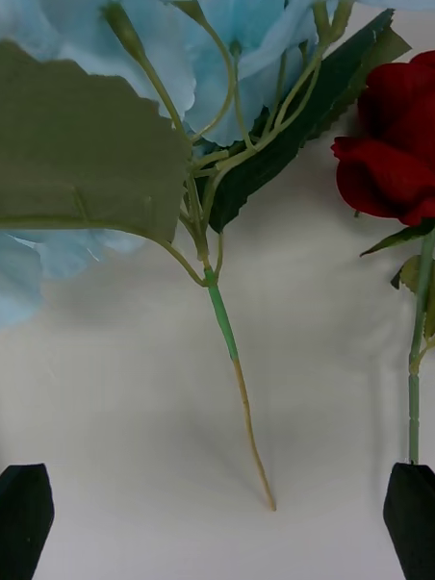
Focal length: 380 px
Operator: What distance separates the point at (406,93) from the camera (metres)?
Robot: About 0.131 m
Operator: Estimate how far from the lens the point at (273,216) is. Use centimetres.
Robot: About 18.5 cm
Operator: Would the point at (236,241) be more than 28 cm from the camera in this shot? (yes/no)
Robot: No
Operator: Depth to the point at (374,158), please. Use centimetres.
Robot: About 14.1 cm
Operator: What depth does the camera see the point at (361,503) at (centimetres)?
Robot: About 24.8 cm
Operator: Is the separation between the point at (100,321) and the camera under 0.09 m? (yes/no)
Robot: No
